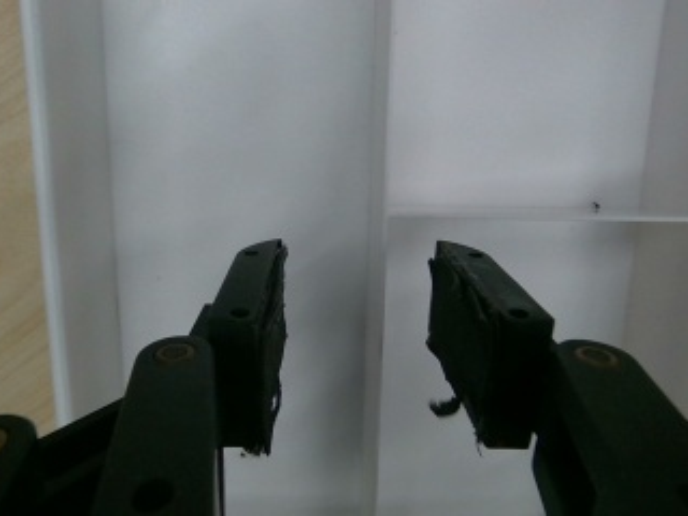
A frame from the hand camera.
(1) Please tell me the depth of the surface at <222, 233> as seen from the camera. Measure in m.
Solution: 0.130 m, roughly.
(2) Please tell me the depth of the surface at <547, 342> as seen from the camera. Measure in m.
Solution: 0.074 m, roughly.
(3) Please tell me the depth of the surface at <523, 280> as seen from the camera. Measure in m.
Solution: 0.136 m, roughly.
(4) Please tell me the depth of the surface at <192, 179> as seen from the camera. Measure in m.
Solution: 0.128 m, roughly.
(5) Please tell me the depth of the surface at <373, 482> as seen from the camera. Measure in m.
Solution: 0.138 m, roughly.
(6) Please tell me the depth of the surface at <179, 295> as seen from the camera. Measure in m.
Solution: 0.133 m, roughly.
